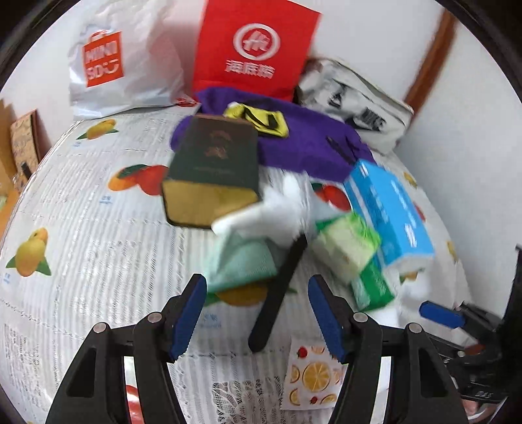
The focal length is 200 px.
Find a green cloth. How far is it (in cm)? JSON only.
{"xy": [238, 261], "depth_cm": 17.3}
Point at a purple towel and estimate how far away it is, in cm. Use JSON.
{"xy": [305, 134], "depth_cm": 35.9}
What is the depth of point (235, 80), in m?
0.338
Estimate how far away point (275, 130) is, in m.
0.305
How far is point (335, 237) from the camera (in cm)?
17.9
